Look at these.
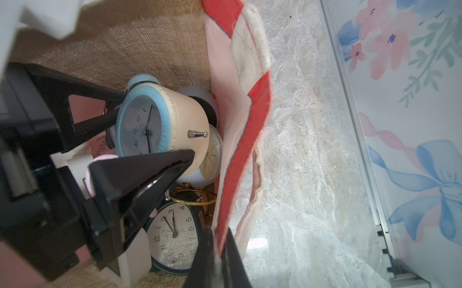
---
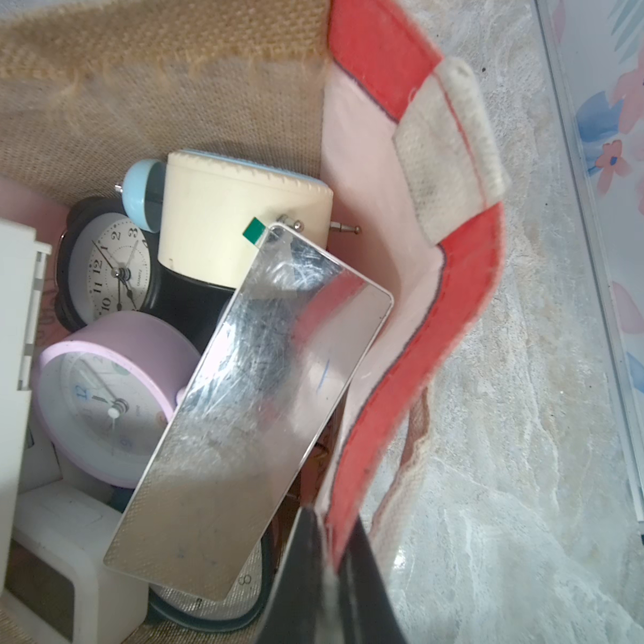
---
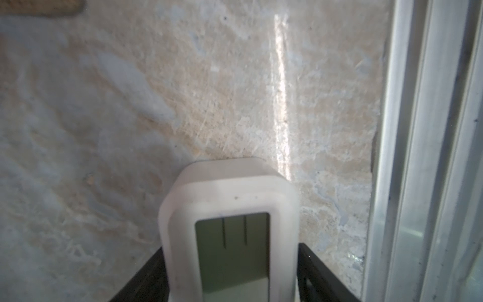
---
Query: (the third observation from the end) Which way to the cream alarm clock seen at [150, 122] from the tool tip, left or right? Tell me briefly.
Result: Hmm, left.
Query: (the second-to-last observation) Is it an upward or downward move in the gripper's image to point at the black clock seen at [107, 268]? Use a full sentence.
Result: It has to go up to point at the black clock seen at [107, 268].
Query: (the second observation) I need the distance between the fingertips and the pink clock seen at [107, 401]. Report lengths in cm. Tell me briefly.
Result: 16.3 cm from the fingertips.
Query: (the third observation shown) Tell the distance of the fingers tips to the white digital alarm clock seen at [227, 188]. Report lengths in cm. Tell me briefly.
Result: My estimate: 5.3 cm.
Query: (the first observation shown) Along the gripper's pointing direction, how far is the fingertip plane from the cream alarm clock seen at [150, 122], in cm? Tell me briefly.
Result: About 8.5 cm.
